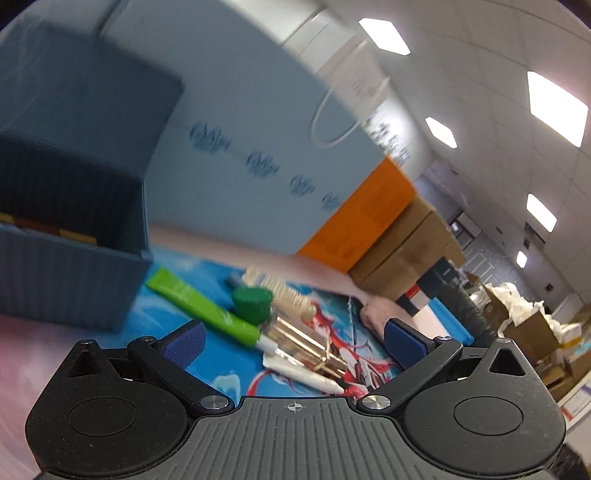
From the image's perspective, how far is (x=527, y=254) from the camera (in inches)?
166.07

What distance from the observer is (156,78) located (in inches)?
7.22

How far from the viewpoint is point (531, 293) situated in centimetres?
424.5

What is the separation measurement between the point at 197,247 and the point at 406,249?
0.492 meters

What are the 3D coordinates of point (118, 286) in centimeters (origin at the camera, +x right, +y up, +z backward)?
(-12.6, -2.2, -16.6)

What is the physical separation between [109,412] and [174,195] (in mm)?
294

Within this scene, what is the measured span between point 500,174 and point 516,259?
8.065ft

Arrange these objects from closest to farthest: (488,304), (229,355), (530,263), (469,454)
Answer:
(469,454) < (229,355) < (488,304) < (530,263)

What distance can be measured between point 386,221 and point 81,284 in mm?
605

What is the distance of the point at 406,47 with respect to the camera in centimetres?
244.6

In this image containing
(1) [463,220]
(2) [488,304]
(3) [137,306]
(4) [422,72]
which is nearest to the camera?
(3) [137,306]

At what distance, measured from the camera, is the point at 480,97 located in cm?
217.6

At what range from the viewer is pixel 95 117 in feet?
0.526

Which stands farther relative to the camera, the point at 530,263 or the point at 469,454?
the point at 530,263

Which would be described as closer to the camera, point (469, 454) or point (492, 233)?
point (469, 454)

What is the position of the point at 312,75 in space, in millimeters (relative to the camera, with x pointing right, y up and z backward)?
(19, 207, -269)

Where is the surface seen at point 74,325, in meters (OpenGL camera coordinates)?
(-0.185, -0.058, -0.168)

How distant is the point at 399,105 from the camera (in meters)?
4.405

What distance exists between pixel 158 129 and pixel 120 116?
0.130ft

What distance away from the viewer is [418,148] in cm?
535.9

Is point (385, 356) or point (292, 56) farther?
point (385, 356)

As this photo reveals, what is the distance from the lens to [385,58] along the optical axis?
3227 mm

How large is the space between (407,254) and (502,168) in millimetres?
3927
